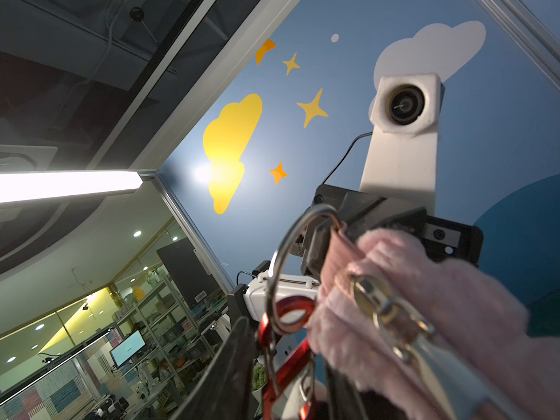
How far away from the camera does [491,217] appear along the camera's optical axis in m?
0.575

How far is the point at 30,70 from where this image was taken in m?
1.774

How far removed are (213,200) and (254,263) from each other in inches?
9.91

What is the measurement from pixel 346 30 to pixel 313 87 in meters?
0.166

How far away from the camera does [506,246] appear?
22.49 inches

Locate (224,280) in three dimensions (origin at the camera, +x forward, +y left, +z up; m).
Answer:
(0.857, 0.196, -0.229)

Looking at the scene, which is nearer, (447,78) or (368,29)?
(447,78)

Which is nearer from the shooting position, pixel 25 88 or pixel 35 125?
pixel 25 88

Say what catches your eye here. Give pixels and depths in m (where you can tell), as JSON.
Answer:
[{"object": "clip", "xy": [292, 302], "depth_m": 0.103}, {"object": "keyring", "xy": [284, 249]}]

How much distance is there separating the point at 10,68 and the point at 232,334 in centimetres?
272.5

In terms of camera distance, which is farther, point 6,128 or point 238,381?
point 6,128

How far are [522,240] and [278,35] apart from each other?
83.2 cm

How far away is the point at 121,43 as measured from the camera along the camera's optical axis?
2.025 m

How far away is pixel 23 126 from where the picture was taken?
6.579ft

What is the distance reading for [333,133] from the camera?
680 mm

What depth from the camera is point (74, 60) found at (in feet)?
6.152

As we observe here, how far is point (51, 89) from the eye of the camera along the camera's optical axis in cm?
194.8

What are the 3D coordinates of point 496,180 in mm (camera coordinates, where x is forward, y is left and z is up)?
(563, -529, 69)
